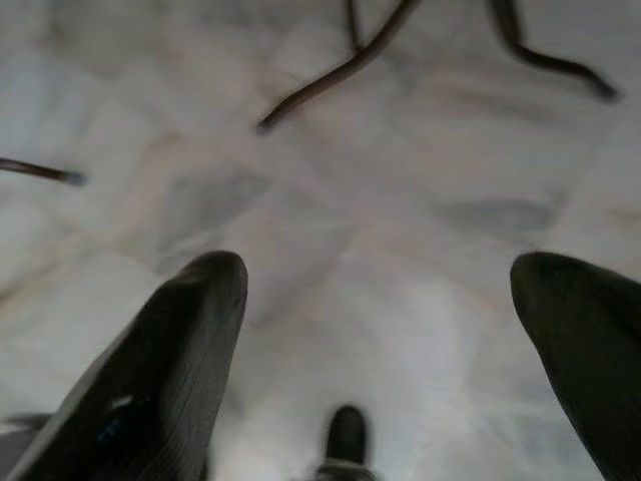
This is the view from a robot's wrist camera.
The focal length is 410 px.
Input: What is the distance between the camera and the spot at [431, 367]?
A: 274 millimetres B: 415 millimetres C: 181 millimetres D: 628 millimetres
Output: D: 628 millimetres
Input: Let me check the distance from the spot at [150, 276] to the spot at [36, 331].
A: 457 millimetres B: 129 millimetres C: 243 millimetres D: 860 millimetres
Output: C: 243 millimetres
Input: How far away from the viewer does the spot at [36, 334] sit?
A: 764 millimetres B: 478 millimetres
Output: A: 764 millimetres
